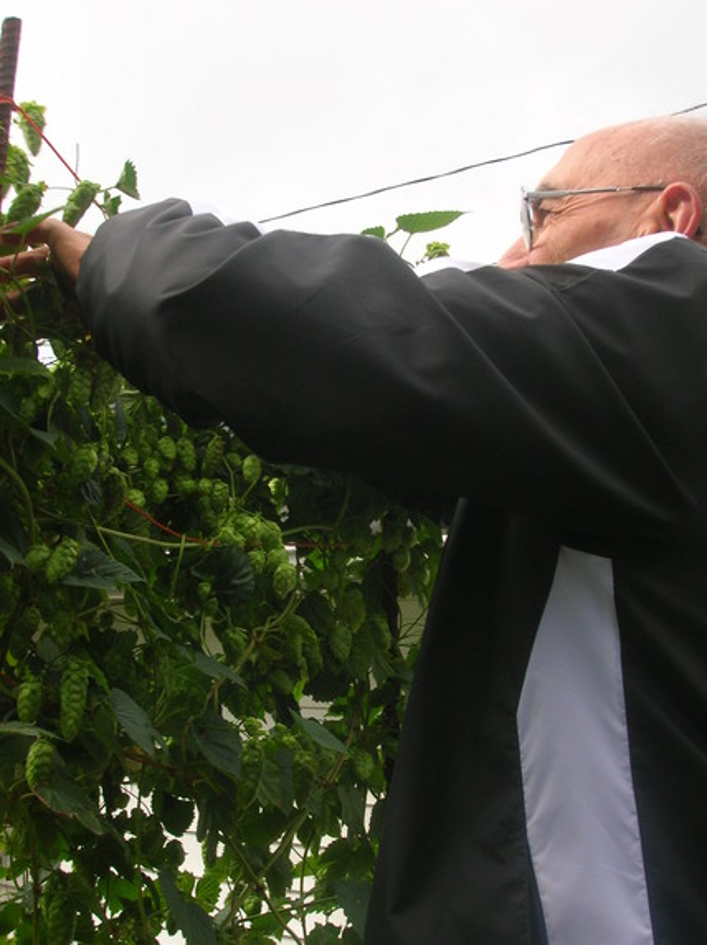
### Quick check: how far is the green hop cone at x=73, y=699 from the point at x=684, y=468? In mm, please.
About 472 mm

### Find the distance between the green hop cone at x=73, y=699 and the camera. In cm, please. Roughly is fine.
About 135 cm

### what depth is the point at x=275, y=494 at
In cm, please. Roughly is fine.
About 173 cm

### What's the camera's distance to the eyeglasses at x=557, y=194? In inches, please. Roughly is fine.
About 56 in

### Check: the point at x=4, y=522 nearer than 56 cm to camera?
No

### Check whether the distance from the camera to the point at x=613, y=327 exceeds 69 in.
No

